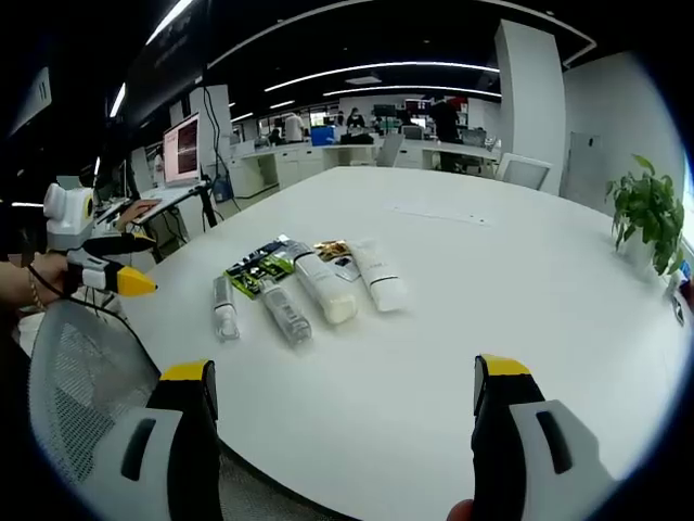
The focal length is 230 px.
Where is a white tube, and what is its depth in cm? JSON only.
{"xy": [386, 288], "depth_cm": 28.6}
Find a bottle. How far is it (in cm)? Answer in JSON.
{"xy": [225, 312], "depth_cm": 27.0}
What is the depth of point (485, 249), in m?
0.389
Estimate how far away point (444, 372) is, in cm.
20.3
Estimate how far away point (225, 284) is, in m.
0.320
